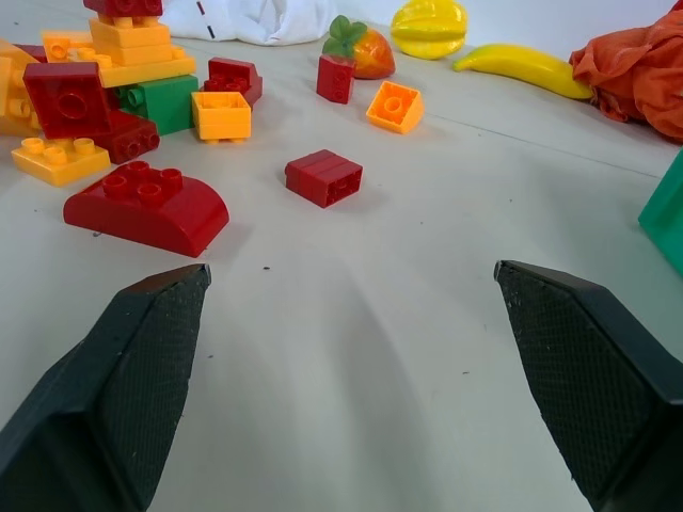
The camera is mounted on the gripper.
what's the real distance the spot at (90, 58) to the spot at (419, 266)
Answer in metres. 0.212 m
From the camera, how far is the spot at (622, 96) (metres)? 0.424 m
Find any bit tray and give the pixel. can't see any bit tray
